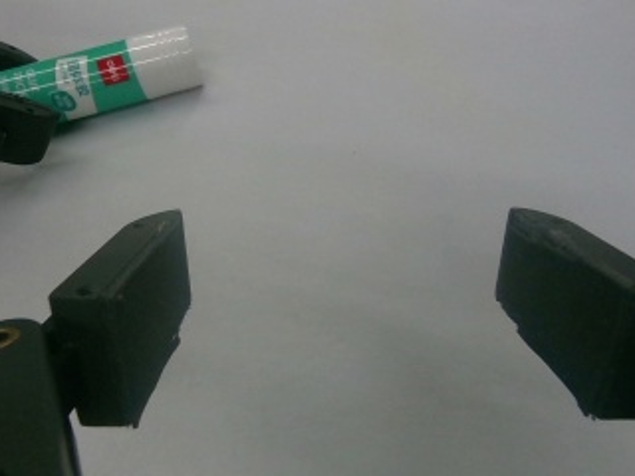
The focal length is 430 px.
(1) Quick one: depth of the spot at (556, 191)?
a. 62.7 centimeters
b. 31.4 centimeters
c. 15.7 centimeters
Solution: c
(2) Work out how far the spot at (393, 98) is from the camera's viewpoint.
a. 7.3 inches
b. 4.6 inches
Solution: a
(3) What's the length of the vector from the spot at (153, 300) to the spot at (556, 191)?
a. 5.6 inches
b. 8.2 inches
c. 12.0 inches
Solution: a
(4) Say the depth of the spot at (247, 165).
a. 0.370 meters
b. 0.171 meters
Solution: b
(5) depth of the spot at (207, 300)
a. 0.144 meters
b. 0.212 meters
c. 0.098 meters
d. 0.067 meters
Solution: a
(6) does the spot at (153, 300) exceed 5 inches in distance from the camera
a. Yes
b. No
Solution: b
